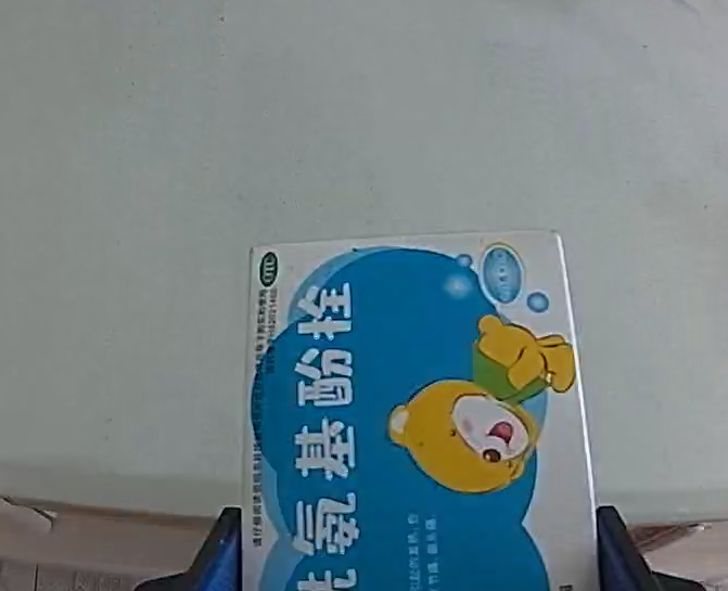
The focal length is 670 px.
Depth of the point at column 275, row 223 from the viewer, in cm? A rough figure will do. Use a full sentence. From where the picture was taken, the point at column 275, row 223 is about 33 centimetres away.
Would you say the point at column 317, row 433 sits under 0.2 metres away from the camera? Yep
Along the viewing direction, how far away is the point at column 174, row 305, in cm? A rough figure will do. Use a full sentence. In this image, the depth of the point at column 174, row 305 is roughly 30 centimetres.
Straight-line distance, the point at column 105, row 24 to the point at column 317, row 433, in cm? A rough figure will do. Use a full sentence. The direct distance between the point at column 105, row 24 and the point at column 317, row 433 works out to 40 centimetres.
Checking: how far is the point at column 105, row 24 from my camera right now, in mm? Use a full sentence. The estimated depth of the point at column 105, row 24 from the camera is 409 millimetres.
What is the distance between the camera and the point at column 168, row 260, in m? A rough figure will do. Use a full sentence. In this image, the depth of the point at column 168, row 260 is roughly 0.31 metres.
